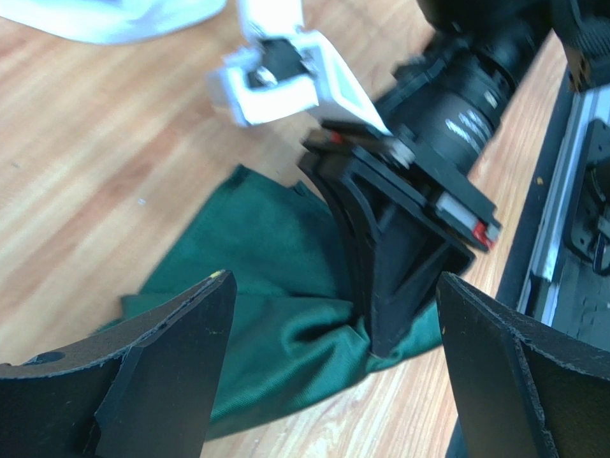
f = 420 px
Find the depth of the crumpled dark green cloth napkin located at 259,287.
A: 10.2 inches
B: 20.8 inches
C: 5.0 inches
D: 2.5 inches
A: 10.2 inches
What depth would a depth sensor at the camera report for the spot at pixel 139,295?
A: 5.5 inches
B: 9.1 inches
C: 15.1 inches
B: 9.1 inches
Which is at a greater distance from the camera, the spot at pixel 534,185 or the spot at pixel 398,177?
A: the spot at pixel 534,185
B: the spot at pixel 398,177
A: the spot at pixel 534,185
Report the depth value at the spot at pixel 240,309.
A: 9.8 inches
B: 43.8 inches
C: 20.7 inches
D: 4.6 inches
A: 9.8 inches
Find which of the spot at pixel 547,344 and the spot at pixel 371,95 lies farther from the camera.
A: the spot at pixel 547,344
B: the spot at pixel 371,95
B: the spot at pixel 371,95
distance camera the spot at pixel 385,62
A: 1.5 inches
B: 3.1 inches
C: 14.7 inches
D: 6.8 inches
C: 14.7 inches
